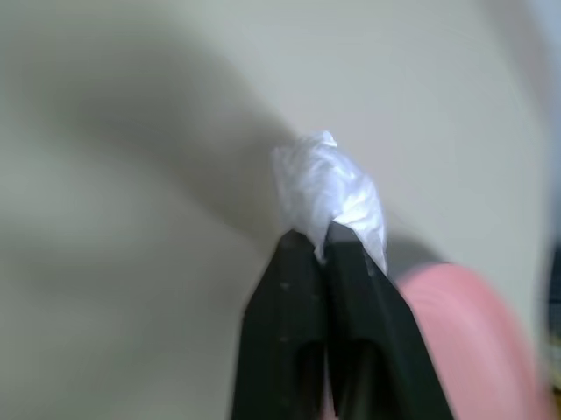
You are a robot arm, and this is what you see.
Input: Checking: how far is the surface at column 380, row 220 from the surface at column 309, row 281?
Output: Just about 5.0 centimetres.
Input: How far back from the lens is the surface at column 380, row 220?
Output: Roughly 10.9 centimetres.
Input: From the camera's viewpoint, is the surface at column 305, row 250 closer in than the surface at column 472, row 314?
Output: yep
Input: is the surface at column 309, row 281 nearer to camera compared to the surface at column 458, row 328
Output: yep
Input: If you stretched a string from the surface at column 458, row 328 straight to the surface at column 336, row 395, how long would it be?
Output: That's roughly 19.1 centimetres.
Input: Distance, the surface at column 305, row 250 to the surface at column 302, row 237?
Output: roughly 0.5 centimetres
